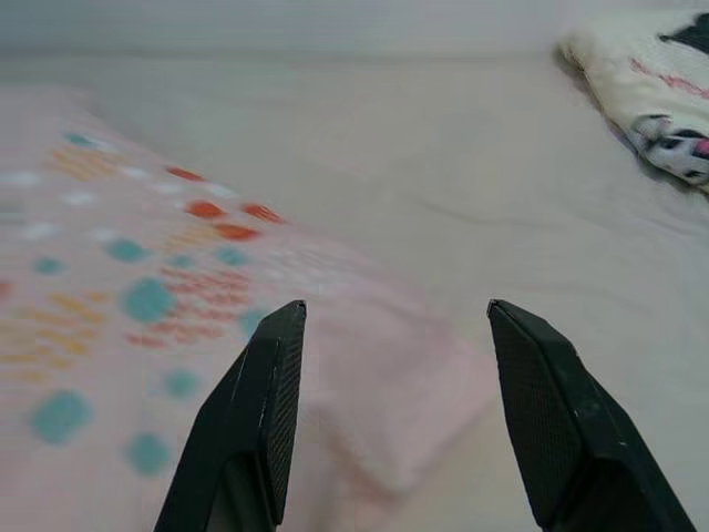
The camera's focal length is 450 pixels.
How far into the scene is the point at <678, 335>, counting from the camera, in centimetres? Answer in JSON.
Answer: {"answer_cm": 46.3}
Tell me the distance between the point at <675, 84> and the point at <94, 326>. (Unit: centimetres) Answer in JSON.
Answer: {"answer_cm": 88.2}
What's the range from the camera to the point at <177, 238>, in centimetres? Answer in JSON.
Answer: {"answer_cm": 31.1}
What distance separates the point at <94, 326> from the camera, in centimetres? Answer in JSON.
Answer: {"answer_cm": 25.7}
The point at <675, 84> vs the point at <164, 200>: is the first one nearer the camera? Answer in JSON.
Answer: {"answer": false}
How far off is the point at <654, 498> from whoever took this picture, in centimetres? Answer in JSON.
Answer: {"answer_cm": 6.1}
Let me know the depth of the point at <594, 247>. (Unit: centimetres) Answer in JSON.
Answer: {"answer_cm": 54.8}
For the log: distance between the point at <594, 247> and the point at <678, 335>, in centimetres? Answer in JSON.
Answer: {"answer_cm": 13.3}
